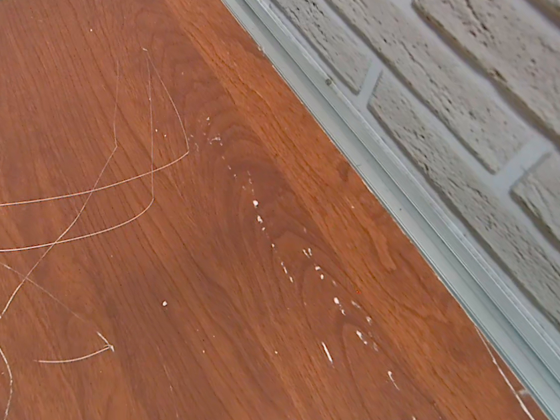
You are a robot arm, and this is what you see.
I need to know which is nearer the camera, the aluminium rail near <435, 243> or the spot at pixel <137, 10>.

The aluminium rail near <435, 243>

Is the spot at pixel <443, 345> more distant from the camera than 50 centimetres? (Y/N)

N

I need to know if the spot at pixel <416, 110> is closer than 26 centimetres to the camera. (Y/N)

N

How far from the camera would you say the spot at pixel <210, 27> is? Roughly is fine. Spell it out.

Thirty-eight centimetres

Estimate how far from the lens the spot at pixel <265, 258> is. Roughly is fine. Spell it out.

Twenty-eight centimetres

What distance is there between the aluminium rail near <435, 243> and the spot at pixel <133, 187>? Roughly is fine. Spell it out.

Twenty centimetres

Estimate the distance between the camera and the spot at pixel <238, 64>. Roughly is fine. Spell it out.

Thirty-six centimetres

